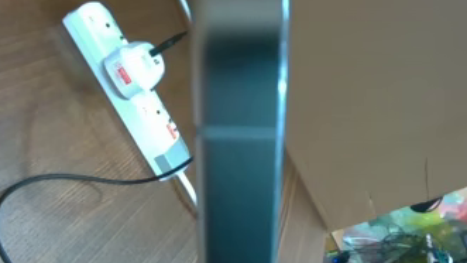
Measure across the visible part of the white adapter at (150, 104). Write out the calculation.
Real span ≈ 19.9 cm
Edges: (90, 4), (184, 160)
Apparent span = √((184 - 90)² + (160 - 4)²) = 182 px
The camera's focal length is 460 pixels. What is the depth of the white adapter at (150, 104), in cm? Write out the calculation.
Depth = focal length × real span / apparent span = 460 × 19.9 / 182 = 50.3 cm
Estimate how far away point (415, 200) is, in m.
0.923
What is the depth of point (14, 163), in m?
0.363
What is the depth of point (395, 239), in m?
2.547
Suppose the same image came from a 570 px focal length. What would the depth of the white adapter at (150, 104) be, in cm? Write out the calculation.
Depth = focal length × real span / apparent span = 570 × 19.9 / 182 = 62.3 cm
